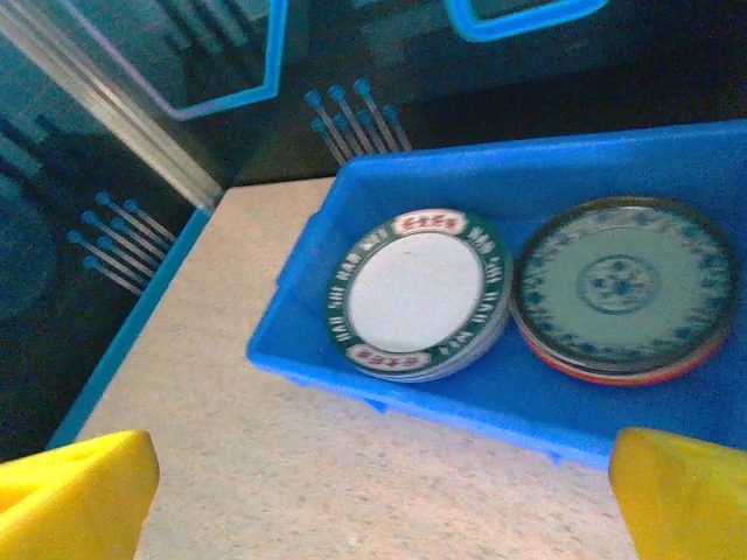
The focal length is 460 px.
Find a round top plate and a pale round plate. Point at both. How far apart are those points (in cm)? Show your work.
Round top plate: pixel (414, 292), depth ≈ 44.5 cm
Pale round plate: pixel (625, 284), depth ≈ 34.4 cm
Gap across the image ≈ 15.1 cm
Depth gap = 44.5 − 34.4 = 10.1 cm
Straight-line distance = √(gap across the image² + depth gap²) = √(15.1² + 10.1²) = 18.2 cm
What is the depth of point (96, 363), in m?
0.703
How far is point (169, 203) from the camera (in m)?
0.787
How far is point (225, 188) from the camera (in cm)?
81.4
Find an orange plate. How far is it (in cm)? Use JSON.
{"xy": [607, 376], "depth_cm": 31.6}
